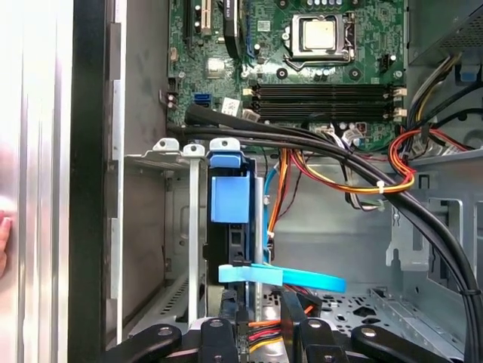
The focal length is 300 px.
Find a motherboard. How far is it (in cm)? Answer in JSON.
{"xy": [315, 66], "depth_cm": 30.8}
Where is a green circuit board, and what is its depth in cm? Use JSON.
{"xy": [379, 18], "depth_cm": 30.7}
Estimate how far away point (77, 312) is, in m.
0.157
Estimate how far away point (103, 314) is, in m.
0.159
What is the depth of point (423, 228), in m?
0.210
